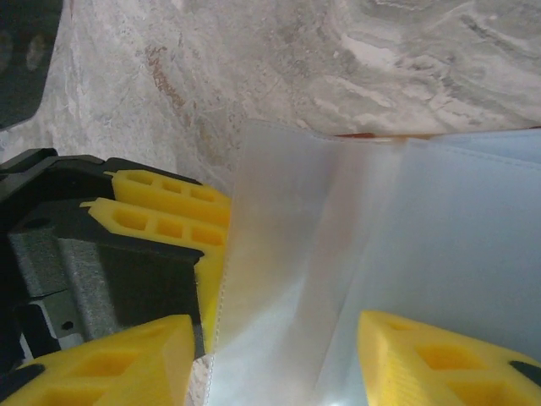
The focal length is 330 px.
how far away is the point at <424, 95> from the point at <444, 285>
Answer in cm.
6.2 cm
How much is the distance from the point at <451, 83> to the point at <365, 361>? Answer in cm.
8.9 cm
Quick one: how much further out is the point at <444, 285> than the point at <114, 351>? Answer in cm.
2.7 cm
The point at <424, 95> or the point at <365, 361>: which one is farther away from the camera?
the point at <424, 95>
I want the depth gap: how far behind the point at <451, 83> is the point at <319, 54>? Answer in cm.
3.4 cm
